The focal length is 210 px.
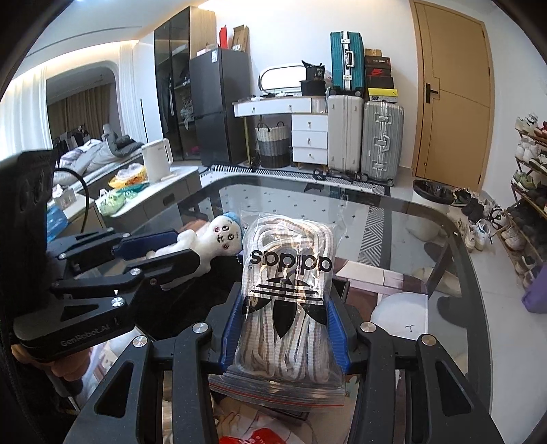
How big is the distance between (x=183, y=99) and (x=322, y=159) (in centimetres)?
195.6

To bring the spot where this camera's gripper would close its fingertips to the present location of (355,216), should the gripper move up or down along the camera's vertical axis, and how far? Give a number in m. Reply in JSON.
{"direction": "up", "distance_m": 0.079}

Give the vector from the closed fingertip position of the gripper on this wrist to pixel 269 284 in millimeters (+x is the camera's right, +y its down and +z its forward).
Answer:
(-8, -13, -26)

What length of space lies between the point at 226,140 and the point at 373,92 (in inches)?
60.03

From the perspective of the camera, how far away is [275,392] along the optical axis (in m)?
0.088

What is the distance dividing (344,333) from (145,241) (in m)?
0.164

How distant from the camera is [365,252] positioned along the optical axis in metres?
0.304

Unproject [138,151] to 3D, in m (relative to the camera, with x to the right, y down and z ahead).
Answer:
(-1.308, -0.787, 1.450)

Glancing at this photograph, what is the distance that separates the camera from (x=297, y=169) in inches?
76.06

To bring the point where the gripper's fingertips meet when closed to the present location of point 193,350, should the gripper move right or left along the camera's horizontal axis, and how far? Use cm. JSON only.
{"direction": "left", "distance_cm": 3.2}

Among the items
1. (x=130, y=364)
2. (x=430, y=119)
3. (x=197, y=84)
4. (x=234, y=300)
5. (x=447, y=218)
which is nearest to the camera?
(x=130, y=364)

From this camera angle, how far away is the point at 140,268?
104 mm

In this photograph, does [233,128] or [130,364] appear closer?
[130,364]

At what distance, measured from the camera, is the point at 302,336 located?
9.4 centimetres

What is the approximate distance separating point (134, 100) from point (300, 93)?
8.729ft

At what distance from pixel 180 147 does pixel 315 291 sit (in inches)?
120.03

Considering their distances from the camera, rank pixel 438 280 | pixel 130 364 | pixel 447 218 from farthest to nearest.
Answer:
pixel 447 218 → pixel 438 280 → pixel 130 364

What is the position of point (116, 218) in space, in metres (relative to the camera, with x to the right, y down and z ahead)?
(-0.697, -0.083, 0.669)

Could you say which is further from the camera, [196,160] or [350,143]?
[196,160]

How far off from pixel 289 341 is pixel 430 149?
2.275 m

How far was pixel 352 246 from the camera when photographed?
0.319 meters

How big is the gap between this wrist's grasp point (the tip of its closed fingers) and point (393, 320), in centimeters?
15.2

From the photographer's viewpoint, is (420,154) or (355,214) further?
(420,154)

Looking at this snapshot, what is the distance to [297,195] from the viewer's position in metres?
0.501

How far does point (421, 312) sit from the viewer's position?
0.660 feet

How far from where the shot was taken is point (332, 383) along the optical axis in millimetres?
88

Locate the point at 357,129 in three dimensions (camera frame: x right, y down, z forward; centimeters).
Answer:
(59.9, -86.9, 144.7)
